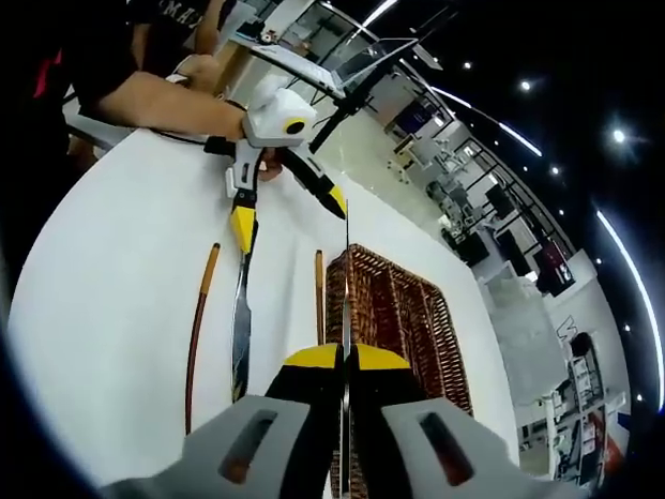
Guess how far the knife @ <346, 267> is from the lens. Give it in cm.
Approx. 28.5 centimeters.
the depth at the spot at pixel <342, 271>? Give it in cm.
Approx. 29.1 centimeters.
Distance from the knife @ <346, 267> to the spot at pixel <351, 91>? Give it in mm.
Approx. 601 millimeters.
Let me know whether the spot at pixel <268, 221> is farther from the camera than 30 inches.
No.
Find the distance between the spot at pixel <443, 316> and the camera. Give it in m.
Approx. 0.390 meters.
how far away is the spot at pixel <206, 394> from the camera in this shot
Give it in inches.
Approx. 5.7 inches.
